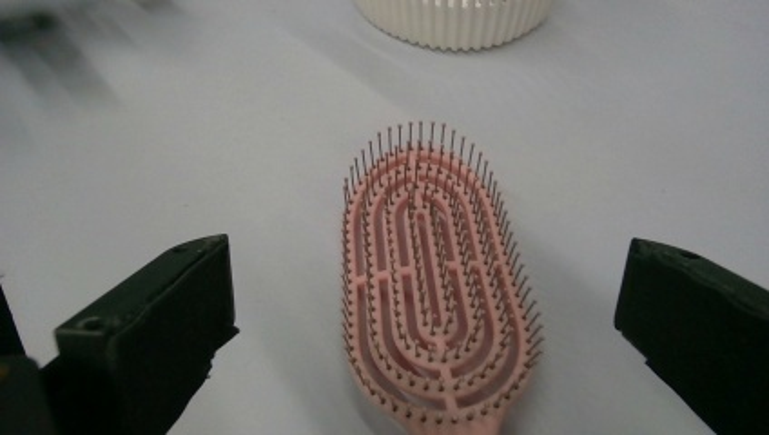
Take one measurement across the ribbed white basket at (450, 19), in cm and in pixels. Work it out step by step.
True size: about 10.4 cm
Edge pixels: (376, 25), (535, 25)
Apparent size = 535 - 376 = 159 px
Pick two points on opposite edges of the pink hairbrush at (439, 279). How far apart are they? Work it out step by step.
True size: about 7.6 cm
Edge pixels: (343, 279), (525, 279)
Apparent size = 525 - 343 = 182 px
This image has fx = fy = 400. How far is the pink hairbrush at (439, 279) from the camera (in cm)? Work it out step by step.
Distance from the camera = focal length * true size / apparent size = 400 * 7.6 / 182 = 16.7 cm
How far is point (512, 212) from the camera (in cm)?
18.3
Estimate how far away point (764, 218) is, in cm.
17.1
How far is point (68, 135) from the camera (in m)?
0.244
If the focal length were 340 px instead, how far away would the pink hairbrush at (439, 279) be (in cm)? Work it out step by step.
Distance from the camera = focal length * true size / apparent size = 340 * 7.6 / 182 = 14.2 cm
